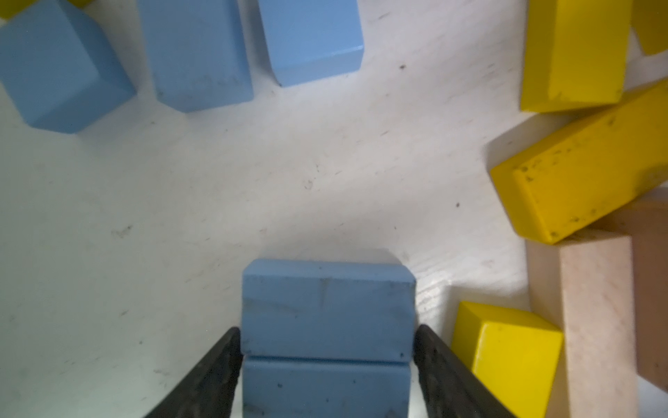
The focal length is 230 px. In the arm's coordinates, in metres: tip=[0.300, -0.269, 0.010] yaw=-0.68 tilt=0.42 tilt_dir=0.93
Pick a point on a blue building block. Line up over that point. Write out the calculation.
Blue building block: at (63, 77)
Spot straight below the gripper: (330, 338)
Offset right in the picture ≈ -0.084 m
Offset up in the picture ≈ 0.090 m
Picture right, in the arm's axes = (cos(yaw), sin(yaw)) = (cos(-0.68), sin(-0.68)) = (0.778, -0.629)
Picture up, in the arm's axes = (-sin(yaw), cos(yaw)) = (0.629, 0.778)
Move = offset right * picture right + offset up * picture up = -0.084 * (0.778, -0.629) + 0.090 * (0.629, 0.778) = (-0.009, 0.123) m
Target = tip + move = (0.300, -0.269) + (-0.009, 0.123) = (0.291, -0.146) m
Distance to move = sqrt((-0.009)^2 + 0.123^2) = 0.123 m
Already lined up (within 0.02 m)? 0.123 >= 0.02, so no
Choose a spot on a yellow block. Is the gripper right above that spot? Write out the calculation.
Yellow block: at (590, 167)
Spot straight below the gripper: (330, 338)
Offset right in the picture ≈ 0.087 m
Offset up in the picture ≈ 0.063 m
Picture right, in the arm's axes = (cos(yaw), sin(yaw)) = (cos(-0.68), sin(-0.68)) = (0.778, -0.629)
Picture up, in the arm's axes = (-sin(yaw), cos(yaw)) = (0.629, 0.778)
Move = offset right * picture right + offset up * picture up = 0.087 * (0.778, -0.629) + 0.063 * (0.629, 0.778) = (0.107, -0.006) m
Target = tip + move = (0.300, -0.269) + (0.107, -0.006) = (0.407, -0.275) m
Distance to move = sqrt(0.107^2 + (-0.006)^2) = 0.107 m
Lined up (within 0.02 m)? 0.107 >= 0.02, so no
